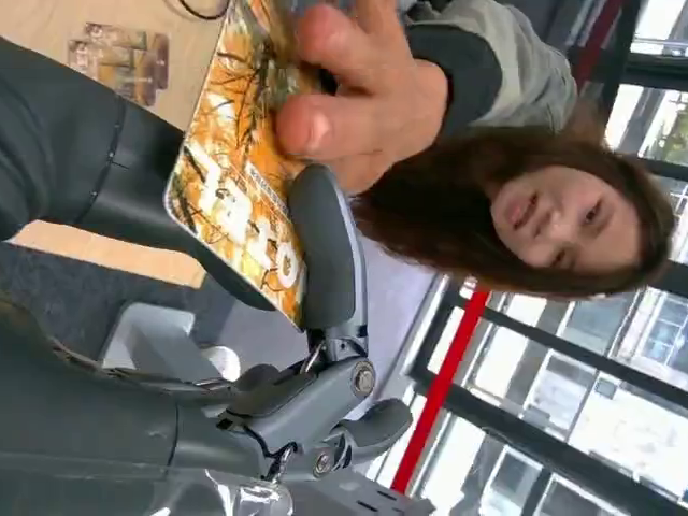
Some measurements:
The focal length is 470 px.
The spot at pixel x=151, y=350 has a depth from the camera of 1.39 meters.
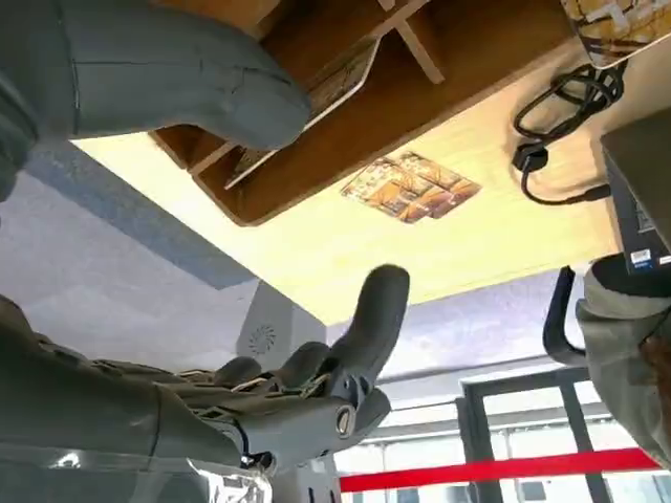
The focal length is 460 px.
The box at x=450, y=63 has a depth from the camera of 0.15 meters.
